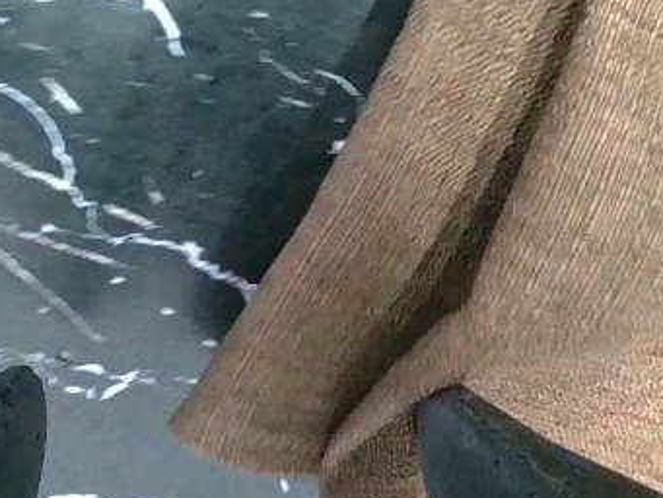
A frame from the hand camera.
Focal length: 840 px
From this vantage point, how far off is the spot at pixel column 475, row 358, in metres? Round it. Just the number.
0.14
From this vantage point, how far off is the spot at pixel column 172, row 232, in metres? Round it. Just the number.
0.15
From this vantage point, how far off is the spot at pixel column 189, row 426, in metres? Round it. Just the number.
0.15
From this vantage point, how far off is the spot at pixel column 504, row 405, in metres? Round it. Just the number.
0.16
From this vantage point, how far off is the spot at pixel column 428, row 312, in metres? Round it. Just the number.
0.14
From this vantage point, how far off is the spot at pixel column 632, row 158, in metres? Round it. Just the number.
0.13
